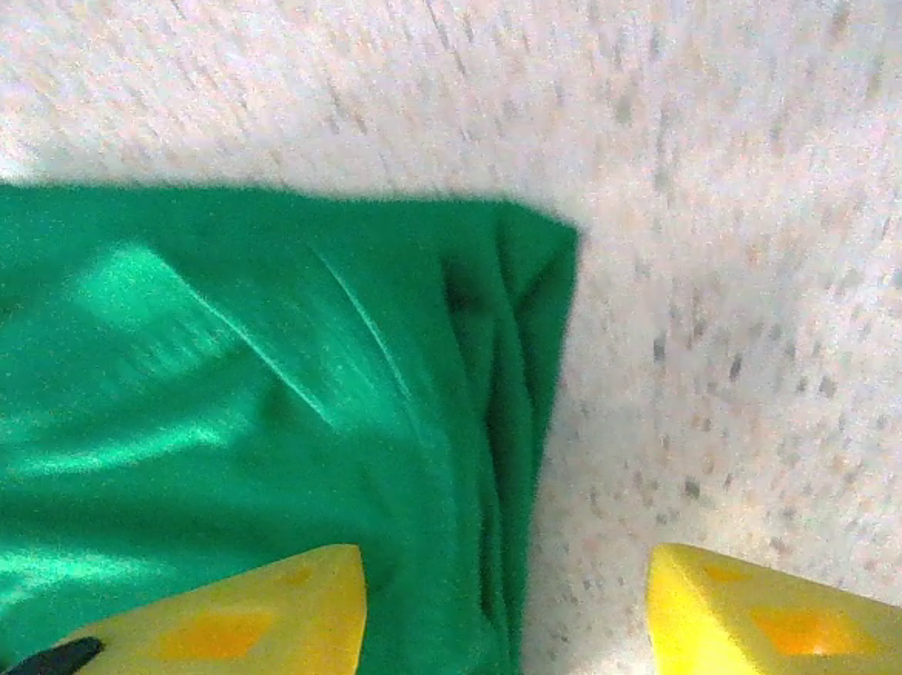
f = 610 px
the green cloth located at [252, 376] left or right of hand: left
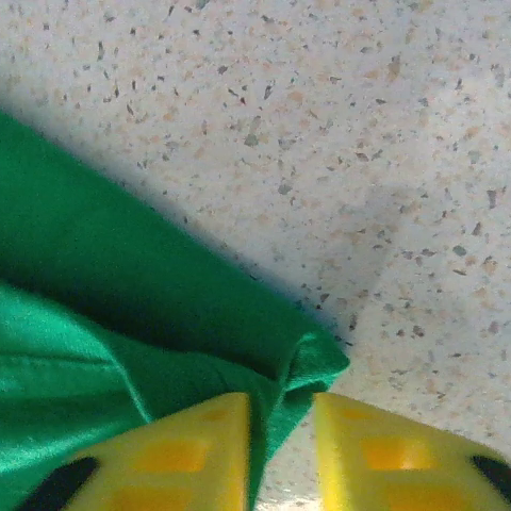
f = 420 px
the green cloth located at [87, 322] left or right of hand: left
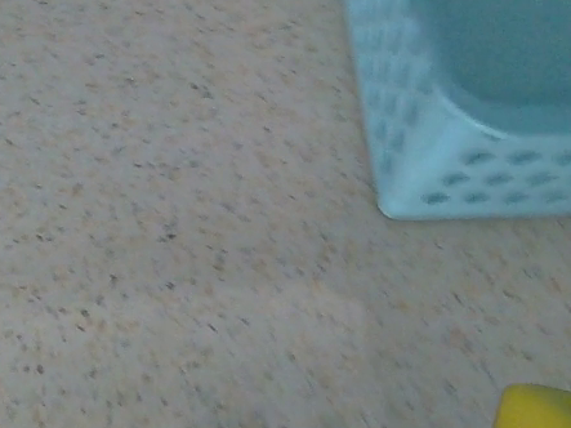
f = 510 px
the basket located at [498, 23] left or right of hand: right
